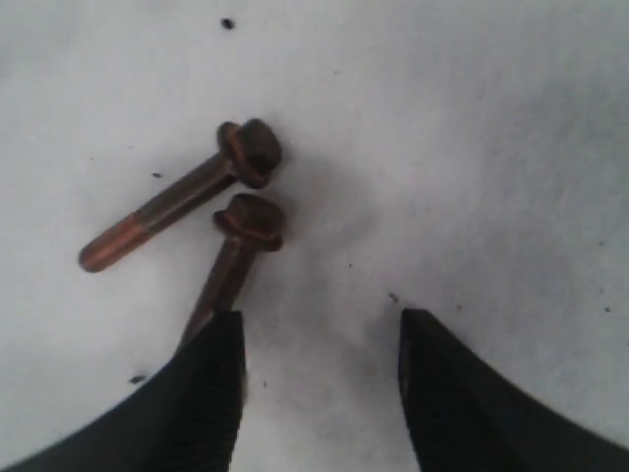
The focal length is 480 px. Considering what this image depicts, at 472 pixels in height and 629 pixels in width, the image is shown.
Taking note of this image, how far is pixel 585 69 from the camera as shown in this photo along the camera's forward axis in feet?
0.388

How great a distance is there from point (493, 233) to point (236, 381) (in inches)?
2.84

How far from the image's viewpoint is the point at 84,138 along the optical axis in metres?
0.168

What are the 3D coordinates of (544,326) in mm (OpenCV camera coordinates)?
(56, 27, 119)

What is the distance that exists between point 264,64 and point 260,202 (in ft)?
0.146

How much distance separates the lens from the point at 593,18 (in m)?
0.118

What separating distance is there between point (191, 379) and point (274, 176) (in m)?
0.072

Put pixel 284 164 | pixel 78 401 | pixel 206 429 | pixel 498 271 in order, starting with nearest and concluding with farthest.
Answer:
1. pixel 206 429
2. pixel 498 271
3. pixel 284 164
4. pixel 78 401

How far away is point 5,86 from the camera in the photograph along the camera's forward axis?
18.0 cm

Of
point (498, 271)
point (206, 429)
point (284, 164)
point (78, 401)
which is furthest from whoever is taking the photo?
point (78, 401)

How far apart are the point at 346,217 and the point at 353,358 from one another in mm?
39

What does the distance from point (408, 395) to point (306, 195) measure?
60 mm

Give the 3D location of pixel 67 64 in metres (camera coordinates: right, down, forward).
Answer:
(-0.087, -0.053, 0.171)

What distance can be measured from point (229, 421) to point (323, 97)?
0.088 m

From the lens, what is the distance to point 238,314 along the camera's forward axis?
0.115 meters

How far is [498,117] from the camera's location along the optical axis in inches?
4.89

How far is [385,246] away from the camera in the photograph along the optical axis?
13.2cm

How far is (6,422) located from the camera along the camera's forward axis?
17.4 cm

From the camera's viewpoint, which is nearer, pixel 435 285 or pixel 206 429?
pixel 206 429

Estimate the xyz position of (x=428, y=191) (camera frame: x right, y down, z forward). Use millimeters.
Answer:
(30, -6, 129)

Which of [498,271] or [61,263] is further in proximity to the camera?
[61,263]

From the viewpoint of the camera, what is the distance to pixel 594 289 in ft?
0.380

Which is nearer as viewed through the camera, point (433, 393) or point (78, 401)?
point (433, 393)
